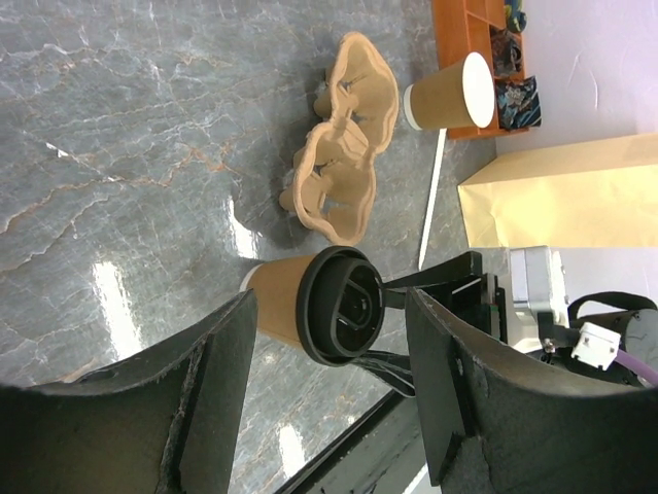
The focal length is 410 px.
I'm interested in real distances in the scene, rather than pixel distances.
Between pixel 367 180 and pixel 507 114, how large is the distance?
0.375m

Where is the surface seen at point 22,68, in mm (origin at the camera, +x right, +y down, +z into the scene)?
(-178, -104, 235)

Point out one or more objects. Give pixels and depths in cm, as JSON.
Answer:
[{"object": "cup", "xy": [299, 303], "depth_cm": 26.7}]

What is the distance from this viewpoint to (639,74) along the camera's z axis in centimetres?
65.5

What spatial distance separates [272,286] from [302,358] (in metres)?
0.124

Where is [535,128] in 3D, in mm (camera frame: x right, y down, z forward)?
(401, -231, 772)

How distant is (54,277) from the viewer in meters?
0.245

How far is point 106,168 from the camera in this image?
268 mm

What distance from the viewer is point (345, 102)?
441mm

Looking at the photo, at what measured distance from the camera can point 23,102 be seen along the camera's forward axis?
235 mm

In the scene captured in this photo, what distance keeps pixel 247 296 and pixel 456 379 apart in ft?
0.242

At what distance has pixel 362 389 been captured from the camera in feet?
1.523

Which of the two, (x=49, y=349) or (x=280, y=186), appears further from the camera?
(x=280, y=186)

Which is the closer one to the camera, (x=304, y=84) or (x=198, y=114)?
(x=198, y=114)

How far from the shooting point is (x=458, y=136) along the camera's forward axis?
2.017 feet

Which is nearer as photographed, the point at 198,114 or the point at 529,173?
the point at 198,114

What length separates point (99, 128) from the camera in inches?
10.40

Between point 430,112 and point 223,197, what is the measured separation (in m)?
0.308
